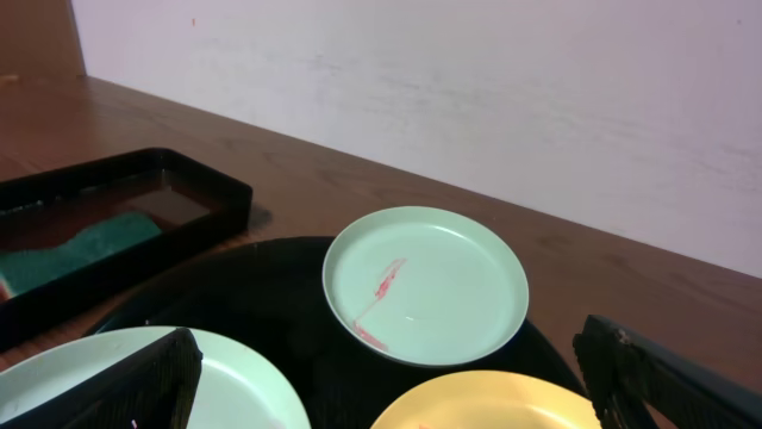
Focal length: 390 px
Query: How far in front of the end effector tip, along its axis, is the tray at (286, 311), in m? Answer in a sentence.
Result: Only counting the approach direction, the tray at (286, 311) is forward of the fingertip plane by 0.191 m.
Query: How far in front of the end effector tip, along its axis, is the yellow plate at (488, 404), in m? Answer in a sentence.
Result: Only counting the approach direction, the yellow plate at (488, 404) is forward of the fingertip plane by 0.119 m.
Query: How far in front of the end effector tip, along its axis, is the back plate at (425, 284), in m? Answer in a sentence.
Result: Only counting the approach direction, the back plate at (425, 284) is forward of the fingertip plane by 0.232 m.
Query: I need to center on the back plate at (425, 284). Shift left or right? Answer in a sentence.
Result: Relative to the gripper, the back plate at (425, 284) is on the right.
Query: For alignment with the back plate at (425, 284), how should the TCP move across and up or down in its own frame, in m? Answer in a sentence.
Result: The alignment correction needed for the back plate at (425, 284) in the gripper's own frame is 0.044 m right and 0.141 m down.
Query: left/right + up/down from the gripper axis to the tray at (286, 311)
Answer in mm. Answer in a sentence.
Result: The alignment correction needed for the tray at (286, 311) in the gripper's frame is 79 mm left and 141 mm down.
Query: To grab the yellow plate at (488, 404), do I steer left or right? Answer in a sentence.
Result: The side of the gripper that the yellow plate at (488, 404) is on is the right.
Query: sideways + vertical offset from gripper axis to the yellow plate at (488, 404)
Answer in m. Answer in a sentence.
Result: The alignment correction needed for the yellow plate at (488, 404) in the tool frame is 0.078 m right and 0.164 m down.
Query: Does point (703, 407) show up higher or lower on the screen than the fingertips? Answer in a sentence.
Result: Point (703, 407) is lower in the photo.
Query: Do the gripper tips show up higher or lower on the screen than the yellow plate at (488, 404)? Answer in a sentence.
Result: The gripper tips are higher in the photo.
